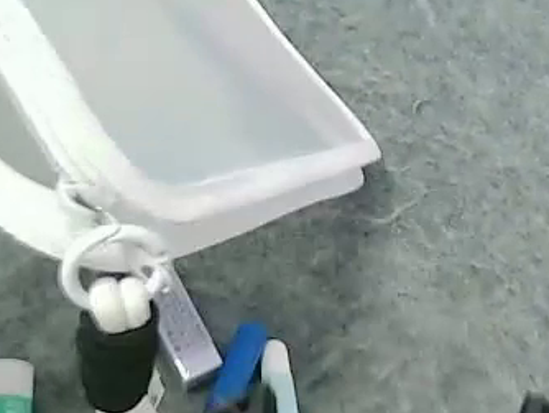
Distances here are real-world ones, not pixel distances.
How far from point <122, 216> is point <419, 236>? No need to be exact. Use a full sentence.
The Euclidean distance from point <419, 236> to point <122, 216> measures 19 centimetres.
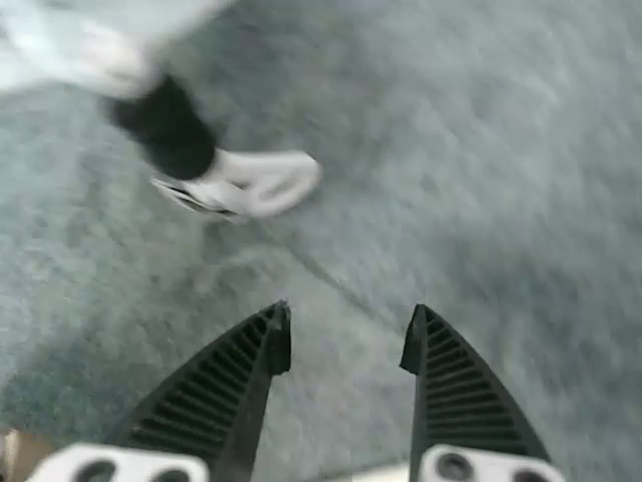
How far from point <451, 308> is point <239, 68>? No need to be exact. Use a full sentence.
The Euclidean distance from point <239, 68> to point <451, 308> measures 16 centimetres.
